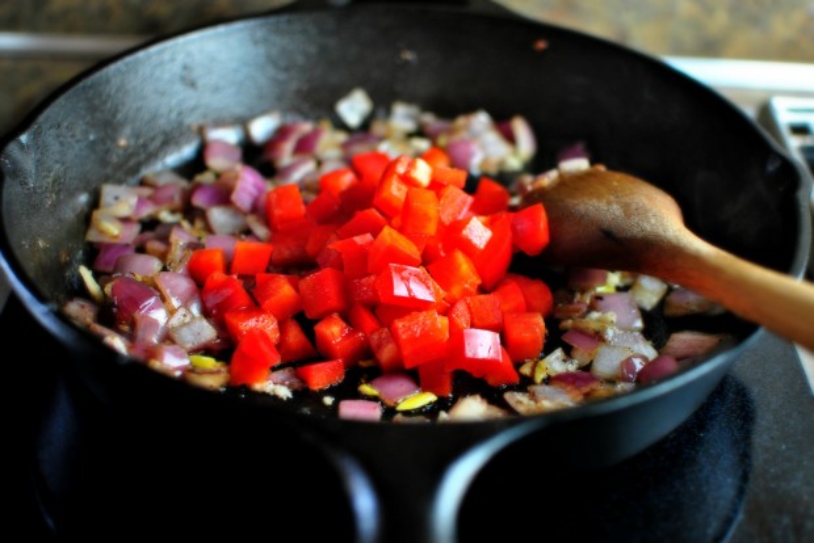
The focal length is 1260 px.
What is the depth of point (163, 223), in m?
0.513
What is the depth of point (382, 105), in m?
0.583
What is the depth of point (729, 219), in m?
0.500
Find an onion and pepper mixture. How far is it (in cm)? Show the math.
Location: (369, 273)
Edges: (91, 236), (721, 336)
Apparent size = sqrt((721 - 91)^2 + (336 - 236)^2) = 638 px
True size: about 23.5 cm
Distance from the camera = focal length * true size / apparent size = 1260 * 23.5 / 638 = 46.4 cm
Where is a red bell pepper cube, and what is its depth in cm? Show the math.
Location: (495, 253)
Edges: (485, 289), (506, 217)
Apparent size = sqrt((506 - 485)^2 + (289 - 217)^2) = 75 px
True size: about 2.8 cm
Distance from the camera = focal length * true size / apparent size = 1260 * 2.8 / 75 = 47.0 cm
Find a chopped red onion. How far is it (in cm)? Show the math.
Location: (394, 387)
Edges: (373, 387), (418, 386)
Apparent size = sqrt((418 - 373)^2 + (387 - 386)^2) = 45 px
True size: about 1.6 cm
Distance from the camera = focal length * true size / apparent size = 1260 * 1.6 / 45 = 44.8 cm
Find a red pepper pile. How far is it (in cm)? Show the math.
Location: (382, 278)
Edges: (201, 291), (540, 281)
Apparent size = sqrt((540 - 201)^2 + (291 - 281)^2) = 339 px
True size: about 12.4 cm
Distance from the camera = focal length * true size / apparent size = 1260 * 12.4 / 339 = 46.1 cm
